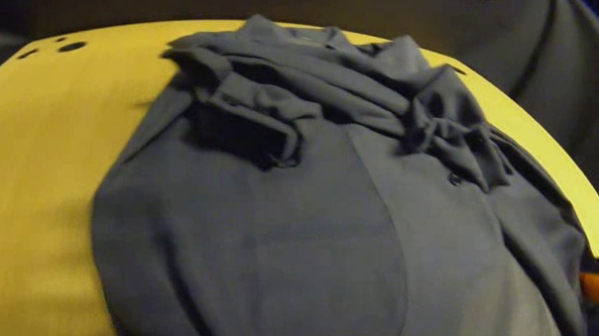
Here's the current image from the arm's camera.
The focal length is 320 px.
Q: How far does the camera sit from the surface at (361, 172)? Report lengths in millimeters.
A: 253 millimeters
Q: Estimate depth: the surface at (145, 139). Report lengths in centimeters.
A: 23 centimeters
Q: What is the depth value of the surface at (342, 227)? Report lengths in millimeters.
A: 204 millimeters
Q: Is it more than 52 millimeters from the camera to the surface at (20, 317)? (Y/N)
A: Y
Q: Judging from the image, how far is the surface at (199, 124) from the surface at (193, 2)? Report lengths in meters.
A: 0.47 meters
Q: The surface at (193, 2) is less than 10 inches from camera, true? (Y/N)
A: N
